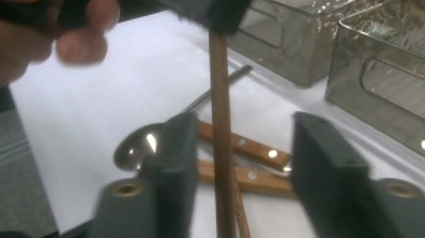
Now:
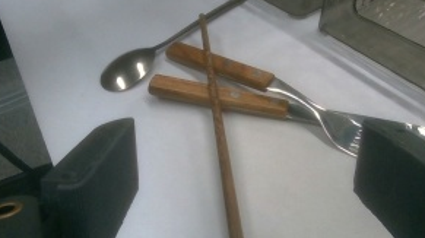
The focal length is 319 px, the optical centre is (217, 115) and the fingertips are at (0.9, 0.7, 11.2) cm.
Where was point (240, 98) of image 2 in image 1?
[257, 179]
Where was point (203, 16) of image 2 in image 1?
[218, 93]
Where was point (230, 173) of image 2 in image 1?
out of view
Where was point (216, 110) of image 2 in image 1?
[236, 194]
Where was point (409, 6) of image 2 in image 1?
[414, 85]
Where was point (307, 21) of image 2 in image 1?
[313, 90]
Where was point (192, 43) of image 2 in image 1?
[203, 117]
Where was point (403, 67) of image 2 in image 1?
[413, 141]
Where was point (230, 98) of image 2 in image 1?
[247, 180]
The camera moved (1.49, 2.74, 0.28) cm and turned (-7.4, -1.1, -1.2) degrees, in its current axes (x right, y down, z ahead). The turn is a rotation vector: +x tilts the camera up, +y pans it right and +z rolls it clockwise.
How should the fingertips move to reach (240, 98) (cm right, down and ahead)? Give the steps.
In image 1: (257, 179)
Lens distortion: small
Corrected for the turn = (257, 179) rotated by (7.4, 1.1, 1.2) degrees = (262, 138)
Shift in y = 138 - 98 = 40 px
Pixels from centre = 138 - 115 = 23 px
Depth = (focal length · move down - pixels from centre · move ahead) / shift = (319 · 2.74 - 23 · 0.28) / 40 = (874.06 - 6.44) / 40 = 867.62 / 40 = 21.7 cm
Right of the camera = (x - centre x) · depth / focal length = (240 - 217) · 21.7 / 319 = 1.6 cm
Down from the camera = (y - centre y) · depth / focal length = (98 - 115) · 21.7 / 319 = -1.2 cm
Offset = (right, down, depth) - fingertips = (1.6, -1.2, 21.7) - (0.9, 0.7, 11.2) = (0.7, -1.9, 10.5) cm
Would closing now pinch that exact spot? no
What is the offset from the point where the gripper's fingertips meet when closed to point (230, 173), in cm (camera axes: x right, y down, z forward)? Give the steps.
In image 1: out of view, so can't triangulate
Depth ≈ 18.3 cm
Right of the camera = (x - centre x) · depth / focal length = (230 - 217) · 18.3 / 319 = 0.7 cm
Down from the camera = (y - centre y) · depth / focal length = (173 - 115) · 18.3 / 319 = 3.3 cm
Offset = (right, down, depth) - fingertips = (0.7, 3.3, 18.3) - (0.9, 0.7, 11.2) = (-0.2, 2.6, 7.1) cm
Would closing now pinch that exact spot? no
